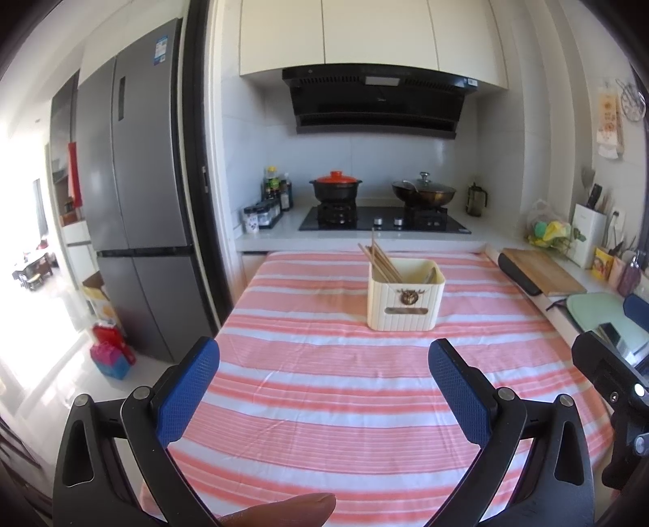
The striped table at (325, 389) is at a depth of 40 centimeters.
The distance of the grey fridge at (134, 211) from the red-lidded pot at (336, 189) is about 95 centimeters.
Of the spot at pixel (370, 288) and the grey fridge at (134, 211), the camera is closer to the spot at pixel (370, 288).
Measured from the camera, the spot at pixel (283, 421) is 34 centimeters away.
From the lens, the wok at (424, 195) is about 99 centimeters away.
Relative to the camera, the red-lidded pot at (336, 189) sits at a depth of 108 centimeters.
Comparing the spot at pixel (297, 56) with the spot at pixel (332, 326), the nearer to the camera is the spot at pixel (332, 326).
